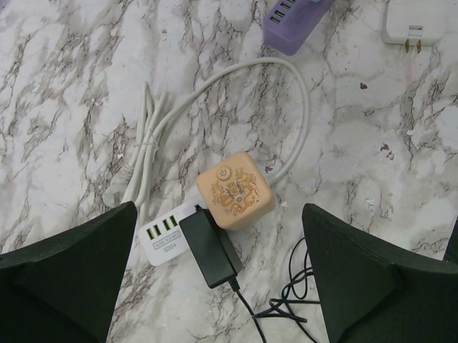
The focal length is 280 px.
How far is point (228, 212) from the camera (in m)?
0.247
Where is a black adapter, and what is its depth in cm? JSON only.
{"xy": [217, 257], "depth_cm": 26.1}
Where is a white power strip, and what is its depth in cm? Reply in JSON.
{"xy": [162, 239], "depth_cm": 31.7}
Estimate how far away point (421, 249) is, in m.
0.301
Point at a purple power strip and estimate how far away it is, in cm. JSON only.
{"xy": [291, 21], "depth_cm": 33.2}
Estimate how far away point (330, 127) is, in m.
0.336
